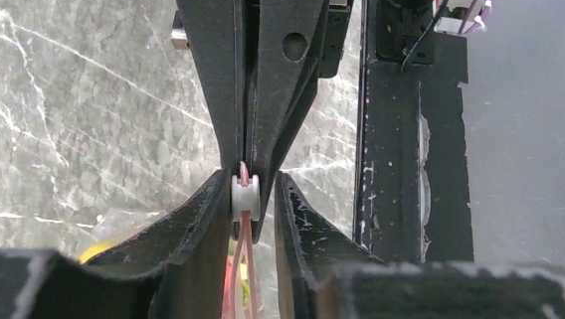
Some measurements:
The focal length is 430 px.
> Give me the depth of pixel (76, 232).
16.6 inches
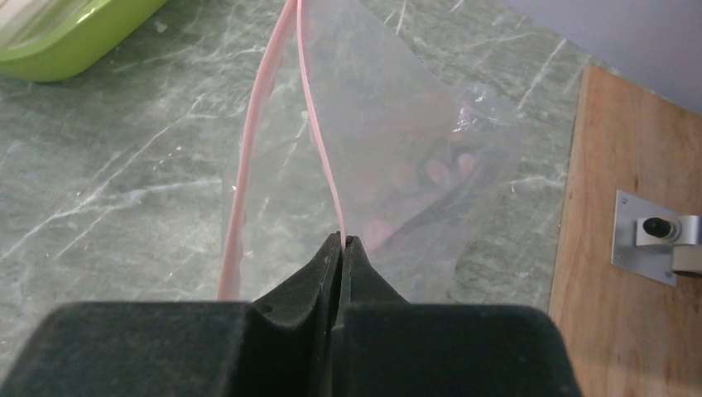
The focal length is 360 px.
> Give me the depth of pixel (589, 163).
18.1 inches
